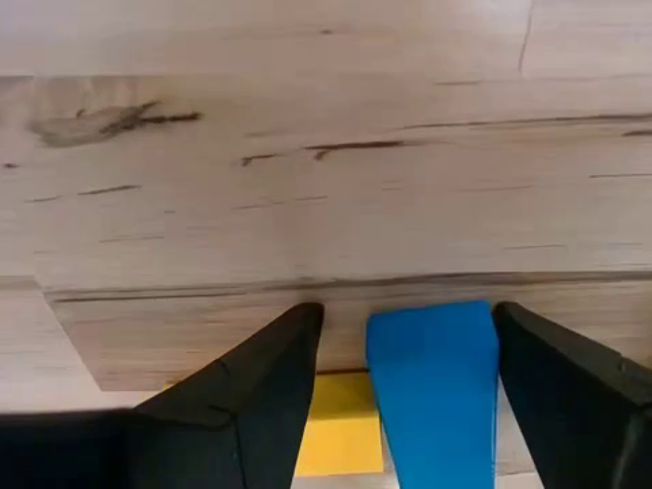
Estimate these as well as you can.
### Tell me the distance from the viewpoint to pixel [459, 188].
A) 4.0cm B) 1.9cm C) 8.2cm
C) 8.2cm

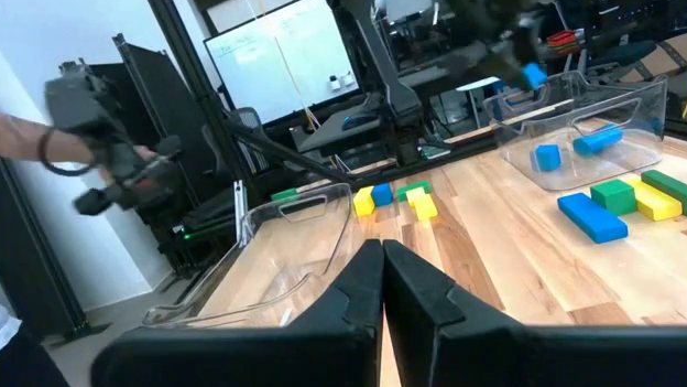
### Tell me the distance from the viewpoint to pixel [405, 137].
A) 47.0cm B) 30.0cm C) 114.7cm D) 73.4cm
D) 73.4cm

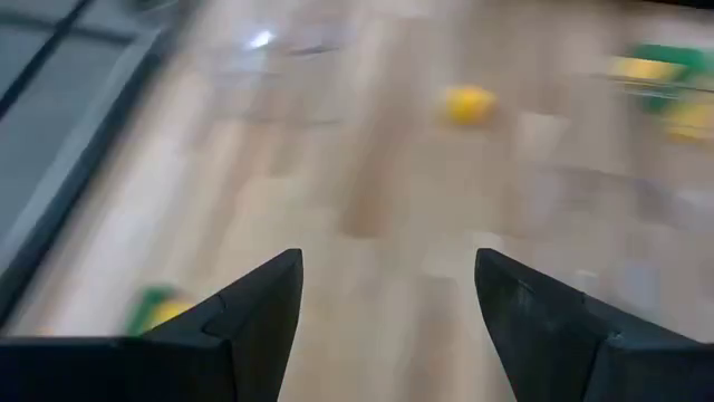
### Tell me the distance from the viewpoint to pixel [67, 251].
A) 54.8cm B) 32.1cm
B) 32.1cm

